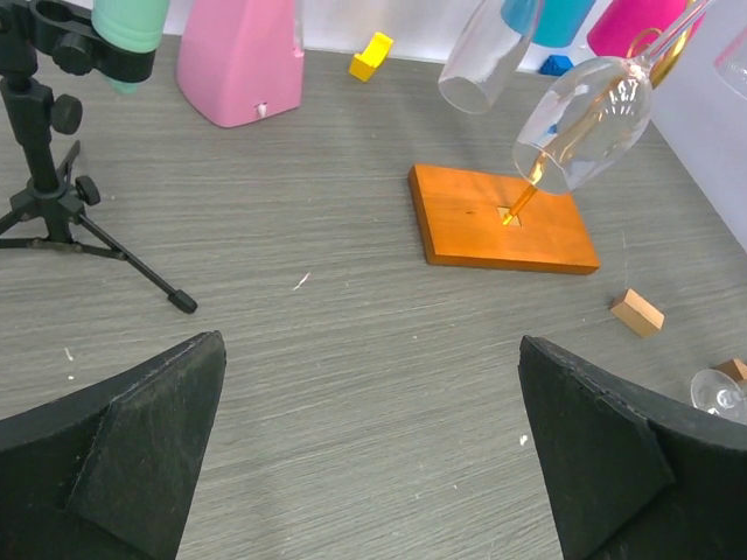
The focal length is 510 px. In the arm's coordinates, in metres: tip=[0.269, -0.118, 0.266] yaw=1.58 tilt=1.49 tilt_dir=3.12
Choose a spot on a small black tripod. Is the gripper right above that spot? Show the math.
Small black tripod: pixel (43, 26)
Where the gripper would land: (253, 506)
Gap right in the image ≈ -0.148 m
Gap up in the image ≈ 0.164 m
Image right, in the arm's axes = (cos(yaw), sin(yaw)) = (cos(1.58), sin(1.58)) = (-0.009, 1.000)
Image up, in the arm's axes = (-sin(yaw), cos(yaw)) = (-1.000, -0.009)
Move = gap right × image right + gap up × image up = -0.148 × (-0.009, 1.000) + 0.164 × (-1.000, -0.009) = (-0.163, -0.149) m
Target = tip + move = (0.269, -0.118) + (-0.163, -0.149) = (0.106, -0.267) m
Distance to move = √((-0.163)² + (-0.149)²) = 0.221 m
Lined up (within 0.02 m)? 0.221 ≥ 0.02, so no
